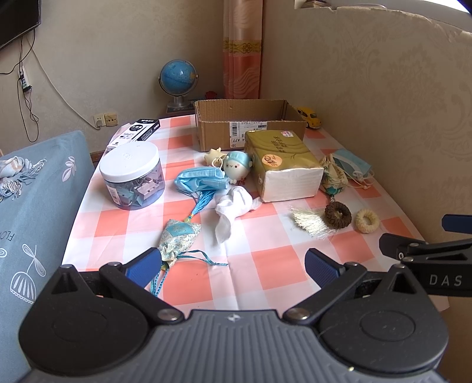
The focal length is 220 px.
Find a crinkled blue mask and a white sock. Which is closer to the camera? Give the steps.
Crinkled blue mask: at (201, 181), depth ≈ 33.5 cm
White sock: at (232, 208), depth ≈ 27.8 cm
Comparison: 27.8 < 33.5
Answer: white sock
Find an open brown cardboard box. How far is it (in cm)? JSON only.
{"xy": [251, 125], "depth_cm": 41.5}
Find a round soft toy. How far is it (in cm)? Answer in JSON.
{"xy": [236, 166], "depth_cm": 34.9}
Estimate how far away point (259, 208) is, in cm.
32.9
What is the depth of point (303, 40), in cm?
54.3
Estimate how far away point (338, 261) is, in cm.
25.5
